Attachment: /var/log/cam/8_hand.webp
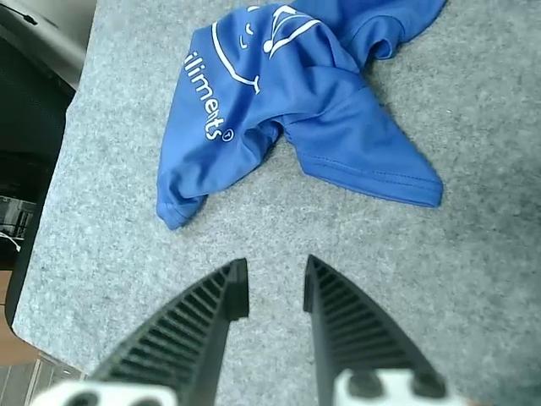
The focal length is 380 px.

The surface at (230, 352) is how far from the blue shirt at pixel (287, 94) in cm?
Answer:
Best guess: 21.2 centimetres.
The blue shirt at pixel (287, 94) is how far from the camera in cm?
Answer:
27.7 centimetres.
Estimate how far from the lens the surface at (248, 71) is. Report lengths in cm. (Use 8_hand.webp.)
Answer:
Roughly 33.1 centimetres from the viewpoint.
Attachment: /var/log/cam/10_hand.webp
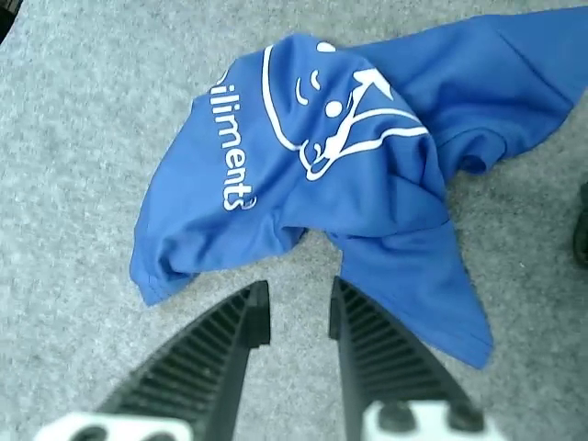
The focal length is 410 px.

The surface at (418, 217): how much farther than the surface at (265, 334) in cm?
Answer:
by 11.0 centimetres
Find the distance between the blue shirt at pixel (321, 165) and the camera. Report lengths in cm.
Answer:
The depth is 25.0 centimetres.
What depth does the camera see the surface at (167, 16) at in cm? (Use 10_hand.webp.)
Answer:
32.3 centimetres.
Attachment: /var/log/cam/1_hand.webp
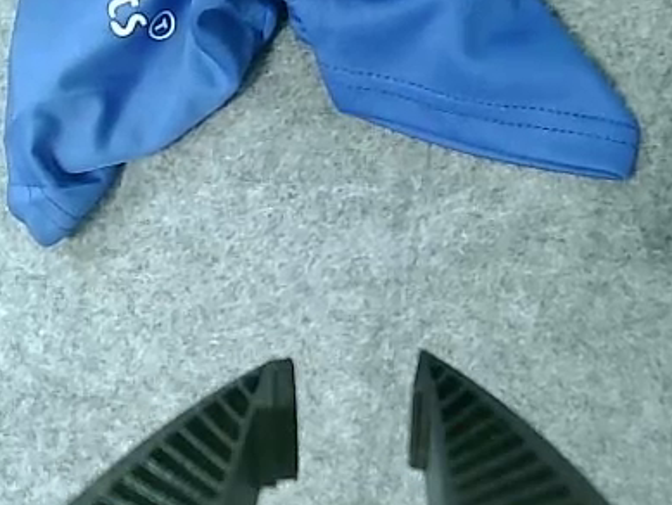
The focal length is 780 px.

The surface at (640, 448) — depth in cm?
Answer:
That's 24.2 centimetres.
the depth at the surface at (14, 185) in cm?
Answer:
Its depth is about 31.6 centimetres.
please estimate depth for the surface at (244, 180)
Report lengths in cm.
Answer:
Depth: 30.5 centimetres.
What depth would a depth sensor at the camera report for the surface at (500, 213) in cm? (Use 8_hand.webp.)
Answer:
I'd say 25.4 centimetres.
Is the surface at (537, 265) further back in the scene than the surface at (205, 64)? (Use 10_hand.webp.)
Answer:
nope
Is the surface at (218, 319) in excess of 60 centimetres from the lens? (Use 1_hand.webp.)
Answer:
nope
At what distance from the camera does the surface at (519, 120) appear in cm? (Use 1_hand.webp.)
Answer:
Maybe 25.7 centimetres.
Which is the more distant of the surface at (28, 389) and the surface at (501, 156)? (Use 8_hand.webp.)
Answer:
The surface at (28, 389) is further away.
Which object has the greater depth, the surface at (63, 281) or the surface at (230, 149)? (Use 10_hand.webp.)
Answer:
Farther: the surface at (63, 281)
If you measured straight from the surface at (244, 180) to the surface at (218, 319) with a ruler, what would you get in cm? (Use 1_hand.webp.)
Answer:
Close to 5.5 centimetres.
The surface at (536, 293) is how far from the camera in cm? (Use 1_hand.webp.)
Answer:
26.0 centimetres from the camera.
